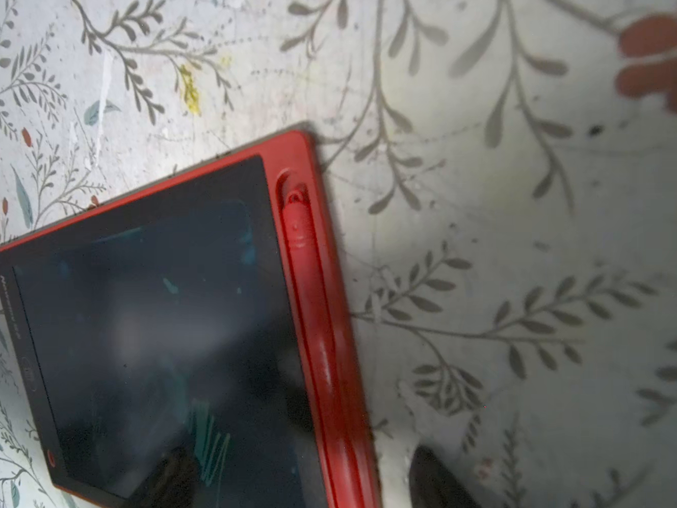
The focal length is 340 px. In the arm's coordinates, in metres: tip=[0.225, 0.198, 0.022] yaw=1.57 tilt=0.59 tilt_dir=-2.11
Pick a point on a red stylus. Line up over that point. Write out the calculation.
Red stylus: at (297, 220)
Going straight down, the gripper lands at: (320, 448)
Gap right in the picture ≈ -0.008 m
Gap up in the picture ≈ 0.063 m
Picture right, in the arm's axes = (cos(yaw), sin(yaw)) = (cos(1.57), sin(1.57)) = (0.001, 1.000)
Picture up, in the arm's axes = (-sin(yaw), cos(yaw)) = (-1.000, 0.001)
Move = gap right · picture right + gap up · picture up = -0.008 · (0.001, 1.000) + 0.063 · (-1.000, 0.001) = (-0.063, -0.008) m
Goal = tip + move = (0.225, 0.198) + (-0.063, -0.008) = (0.162, 0.190) m
Distance to move = √((-0.063)² + (-0.008)²) = 0.064 m
Lined up before the move (within 0.02 m)? 0.064 ≥ 0.02, so no
